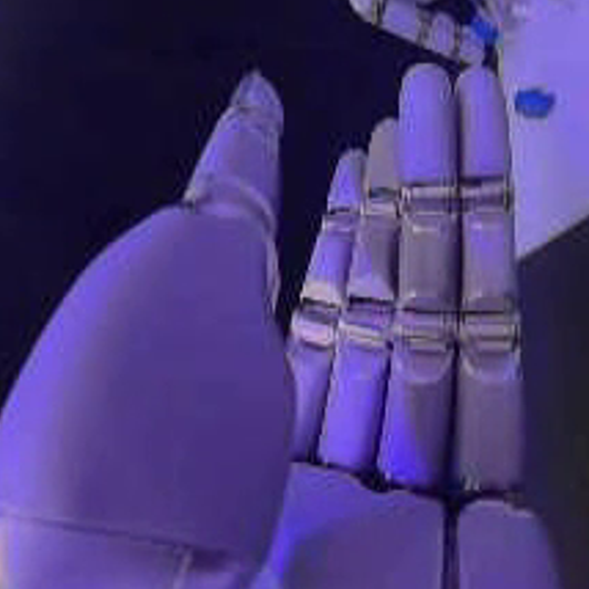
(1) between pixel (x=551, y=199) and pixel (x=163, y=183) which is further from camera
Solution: pixel (x=163, y=183)
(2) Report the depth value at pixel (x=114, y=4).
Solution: 0.795 m
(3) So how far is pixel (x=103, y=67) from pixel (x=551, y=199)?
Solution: 0.947 m
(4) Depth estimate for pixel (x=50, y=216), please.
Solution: 0.772 m
